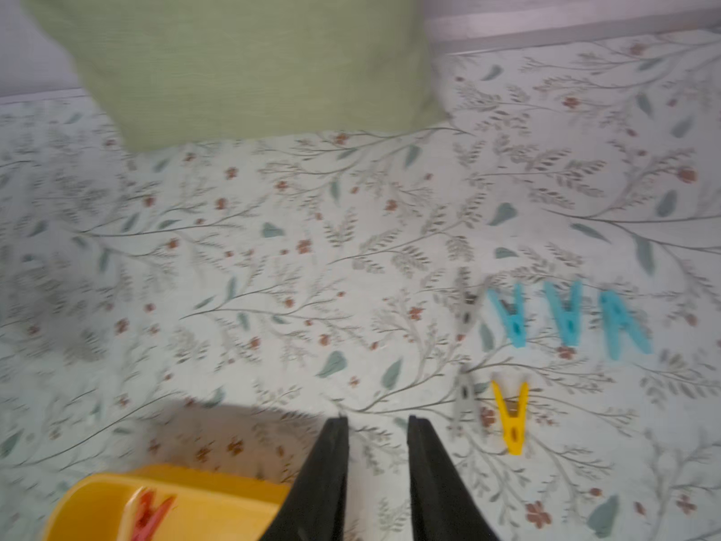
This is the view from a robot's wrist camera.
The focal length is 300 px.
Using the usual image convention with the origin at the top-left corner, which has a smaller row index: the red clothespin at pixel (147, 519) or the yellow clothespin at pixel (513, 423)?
the yellow clothespin
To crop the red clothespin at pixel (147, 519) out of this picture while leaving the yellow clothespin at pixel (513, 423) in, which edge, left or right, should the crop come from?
left
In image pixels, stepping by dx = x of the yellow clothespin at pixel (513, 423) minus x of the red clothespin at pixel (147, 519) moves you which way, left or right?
right
